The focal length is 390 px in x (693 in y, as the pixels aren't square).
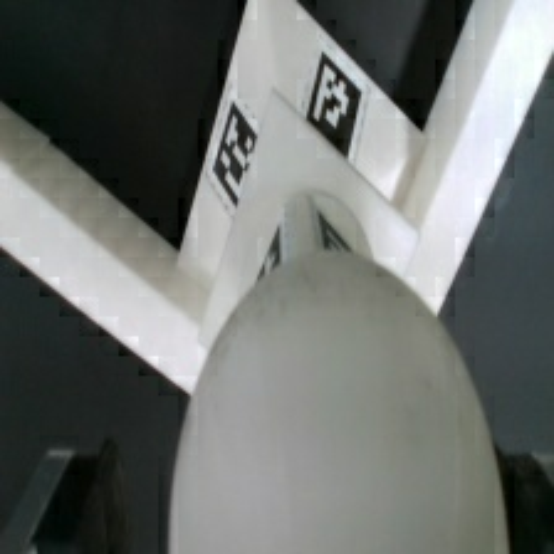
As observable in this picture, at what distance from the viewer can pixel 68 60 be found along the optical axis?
17.8 cm

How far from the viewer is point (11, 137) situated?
0.171 m

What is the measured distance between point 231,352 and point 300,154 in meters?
0.065

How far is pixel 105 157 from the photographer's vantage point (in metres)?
0.188

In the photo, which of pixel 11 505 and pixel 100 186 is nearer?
pixel 100 186

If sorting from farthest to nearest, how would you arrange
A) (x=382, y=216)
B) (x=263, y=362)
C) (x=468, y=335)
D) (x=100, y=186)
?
1. (x=468, y=335)
2. (x=100, y=186)
3. (x=382, y=216)
4. (x=263, y=362)

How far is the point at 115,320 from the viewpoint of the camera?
6.80 inches

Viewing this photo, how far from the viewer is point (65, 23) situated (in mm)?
175

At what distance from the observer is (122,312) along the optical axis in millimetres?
172

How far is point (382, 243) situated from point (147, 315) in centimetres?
10.3

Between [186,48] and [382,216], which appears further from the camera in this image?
[186,48]

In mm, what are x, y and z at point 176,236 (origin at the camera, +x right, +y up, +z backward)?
(-53, 10, -197)

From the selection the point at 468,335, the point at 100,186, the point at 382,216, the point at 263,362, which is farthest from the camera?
the point at 468,335

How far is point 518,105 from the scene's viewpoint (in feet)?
0.511

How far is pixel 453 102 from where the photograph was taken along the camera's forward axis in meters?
0.170

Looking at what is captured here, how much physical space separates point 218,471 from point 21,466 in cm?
22.3

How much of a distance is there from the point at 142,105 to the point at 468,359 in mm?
186

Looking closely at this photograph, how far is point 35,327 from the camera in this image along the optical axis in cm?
20.7

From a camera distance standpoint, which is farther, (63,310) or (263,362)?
(63,310)

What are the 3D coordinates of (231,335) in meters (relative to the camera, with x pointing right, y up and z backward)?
(-0.009, -0.006, -0.070)

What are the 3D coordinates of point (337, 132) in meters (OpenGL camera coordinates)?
(0.024, 0.034, -0.166)

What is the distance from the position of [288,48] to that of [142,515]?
17.6cm

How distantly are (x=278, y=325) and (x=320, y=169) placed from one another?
0.066 m
